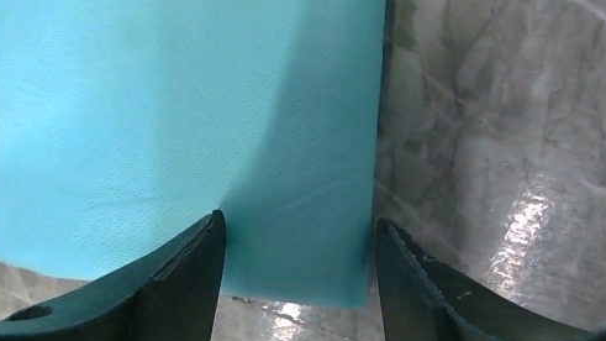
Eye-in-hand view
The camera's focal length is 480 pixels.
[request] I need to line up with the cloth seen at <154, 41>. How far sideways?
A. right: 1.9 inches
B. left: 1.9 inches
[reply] B. left: 1.9 inches
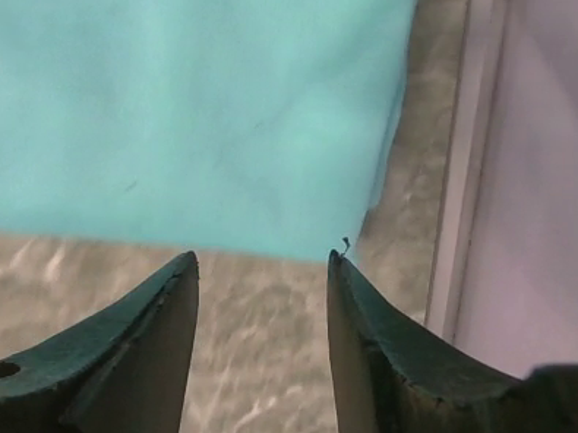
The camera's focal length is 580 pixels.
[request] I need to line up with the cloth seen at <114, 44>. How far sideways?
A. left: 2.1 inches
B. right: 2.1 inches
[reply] A. left: 2.1 inches
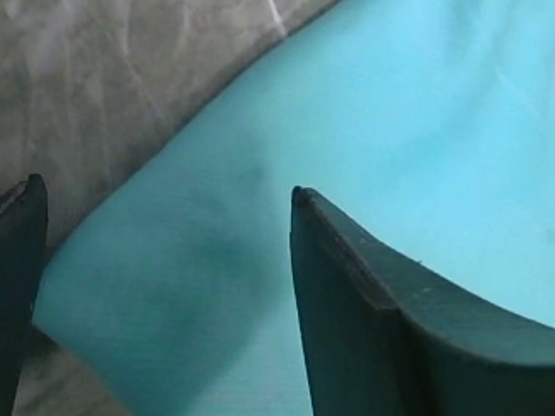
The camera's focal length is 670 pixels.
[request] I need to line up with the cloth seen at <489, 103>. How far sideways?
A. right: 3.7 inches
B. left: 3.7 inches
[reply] A. right: 3.7 inches
